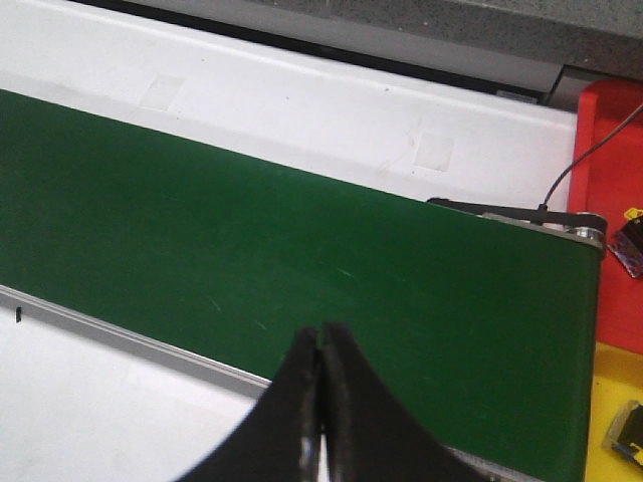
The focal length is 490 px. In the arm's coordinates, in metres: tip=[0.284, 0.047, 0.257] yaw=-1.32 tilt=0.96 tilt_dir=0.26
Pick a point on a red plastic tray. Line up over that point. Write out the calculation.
Red plastic tray: pixel (606, 188)
Spot straight below the gripper: (335, 477)
Error right in the picture: about 0.236 m
Error up in the picture: about 0.225 m
Picture right, in the arm's axes = (cos(yaw), sin(yaw)) = (cos(-1.32), sin(-1.32)) = (0.248, -0.969)
Picture up, in the arm's axes = (-sin(yaw), cos(yaw)) = (0.969, 0.248)
Move = error right * picture right + error up * picture up = 0.236 * (0.248, -0.969) + 0.225 * (0.969, 0.248) = (0.277, -0.173) m
Target = tip + move = (0.284, 0.047) + (0.277, -0.173) = (0.561, -0.126) m
Length of the move = sqrt(0.277^2 + (-0.173)^2) = 0.327 m
Lined up already (within 0.02 m)? 0.327 >= 0.02, so no
